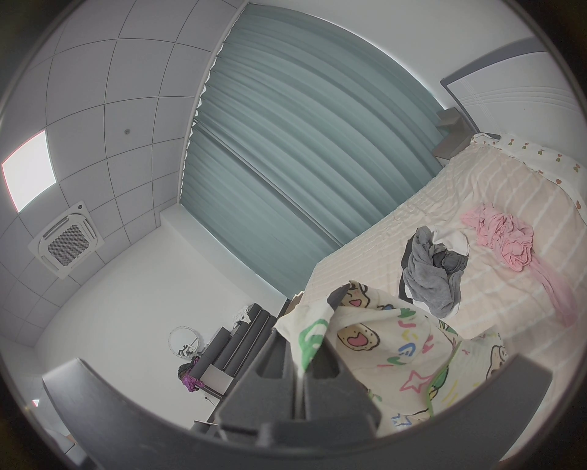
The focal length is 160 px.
Q1. Please tell me whether the surface at (191,215) or the surface at (413,273) is farther from the camera.
A1. the surface at (191,215)

Q2. Please tell me whether the surface at (268,307) or the surface at (294,208) is farther from the camera.
A2. the surface at (268,307)

Q3. Please tell me whether the surface at (249,236) or the surface at (231,143) is farther from the camera.
A3. the surface at (249,236)

Q4. Work out how far the surface at (197,260) is from the camera's viewpoint. Answer in centimetres. A rough figure will do. Don't use digits.
A4. two hundred fifty-six centimetres

